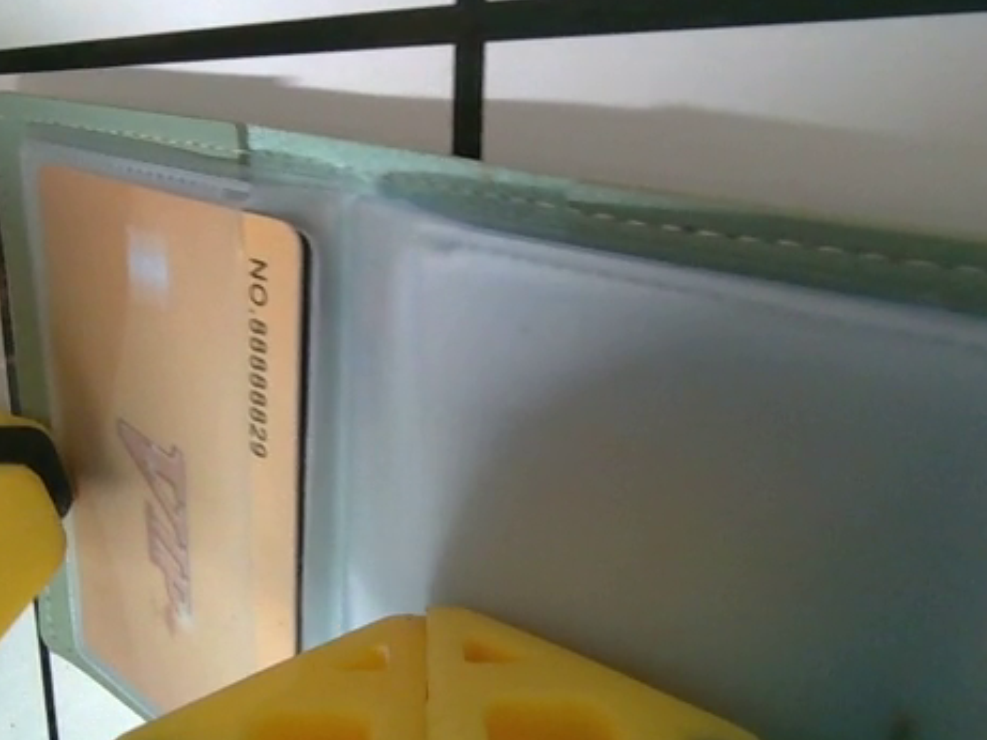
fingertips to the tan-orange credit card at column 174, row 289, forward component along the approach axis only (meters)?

In the gripper's forward direction, the gap from the tips to the tan-orange credit card at column 174, row 289 measures 0.034 m.

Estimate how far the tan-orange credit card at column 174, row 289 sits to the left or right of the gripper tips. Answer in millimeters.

The left-right offset of the tan-orange credit card at column 174, row 289 with respect to the end effector is 33 mm to the left.

